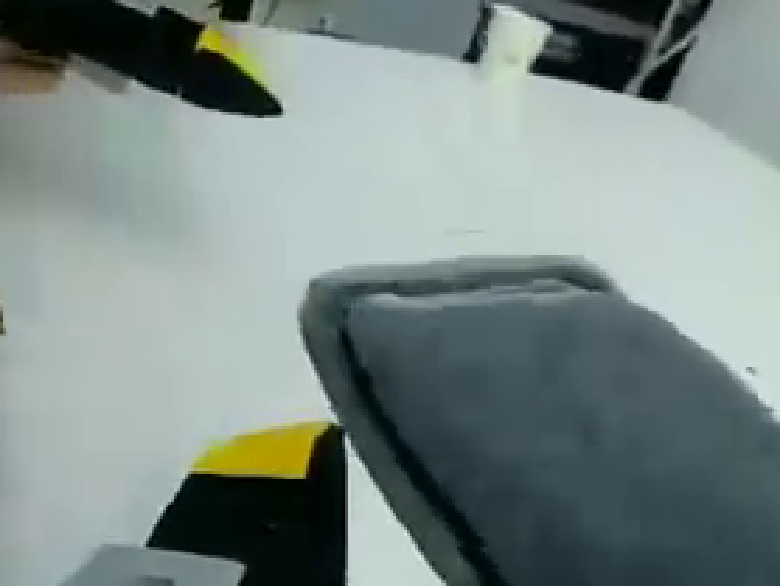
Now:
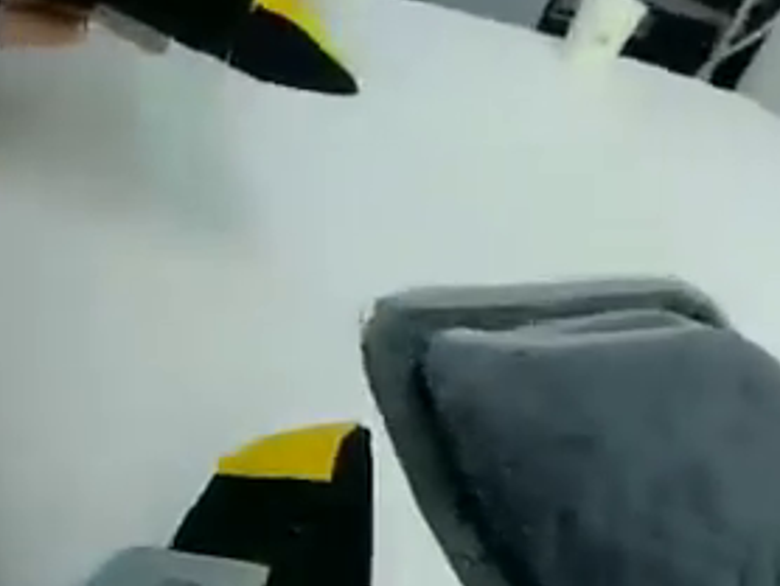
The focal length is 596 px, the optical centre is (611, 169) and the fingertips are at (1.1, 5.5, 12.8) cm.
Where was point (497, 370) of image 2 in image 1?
[411, 326]
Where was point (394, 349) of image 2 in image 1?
[329, 321]
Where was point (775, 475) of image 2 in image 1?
[680, 430]
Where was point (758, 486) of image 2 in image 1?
[667, 441]
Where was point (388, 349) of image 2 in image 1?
[324, 321]
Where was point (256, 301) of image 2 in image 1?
[213, 288]
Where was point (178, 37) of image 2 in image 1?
[137, 78]
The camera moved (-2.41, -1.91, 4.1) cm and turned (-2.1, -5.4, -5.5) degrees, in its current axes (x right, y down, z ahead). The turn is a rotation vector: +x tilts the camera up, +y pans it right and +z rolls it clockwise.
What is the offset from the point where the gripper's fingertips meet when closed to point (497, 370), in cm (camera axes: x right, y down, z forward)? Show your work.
Same point in image 1: (411, 326)
Lens distortion: significant, but it mostly cancels in the depth
Without the rotation = (411, 326) rotated by (2.1, 5.4, 5.5) degrees = (461, 282)
Shift in y = 282 - 370 = -88 px
Pixels from centre = 282 - 169 = 113 px
Depth = (focal length * move down - pixels from centre * move ahead) / shift = (596 * (-1.91) - 113 * 4.1) / (-88) = (-1138.36 - 463.3) / (-88) = -1601.66 / (-88) = 18.2 cm
Right of the camera ~ -3.7 cm
Down from the camera ~ 6.5 cm
From the fingertips = (right, down, depth) - fingertips = (-3.7, 6.5, 18.2) - (1.1, 5.5, 12.8) = (-4.8, 1.0, 5.4) cm
Between the fingers? no
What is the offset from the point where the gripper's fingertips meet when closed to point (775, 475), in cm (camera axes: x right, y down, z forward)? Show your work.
Same point in image 1: (680, 430)
Lens distortion: too large to triangulate
Depth ~ 18.5 cm
Right of the camera ~ 5.8 cm
Down from the camera ~ 10.8 cm
From the fingertips = (right, down, depth) - fingertips = (5.8, 10.8, 18.5) - (1.1, 5.5, 12.8) = (4.7, 5.3, 5.7) cm
Between the fingers? no
